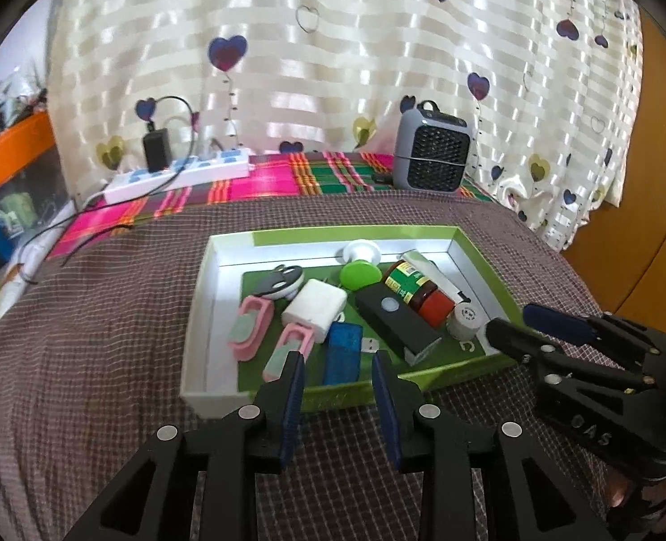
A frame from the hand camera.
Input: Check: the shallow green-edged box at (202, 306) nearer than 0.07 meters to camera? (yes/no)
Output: no
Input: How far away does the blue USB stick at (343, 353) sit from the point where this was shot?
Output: 166 millimeters
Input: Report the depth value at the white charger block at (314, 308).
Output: 186 millimeters
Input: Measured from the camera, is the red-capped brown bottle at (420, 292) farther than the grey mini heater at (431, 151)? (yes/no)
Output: no
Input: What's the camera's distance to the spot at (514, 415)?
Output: 150 millimeters
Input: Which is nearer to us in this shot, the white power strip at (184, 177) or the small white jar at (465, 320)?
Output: the small white jar
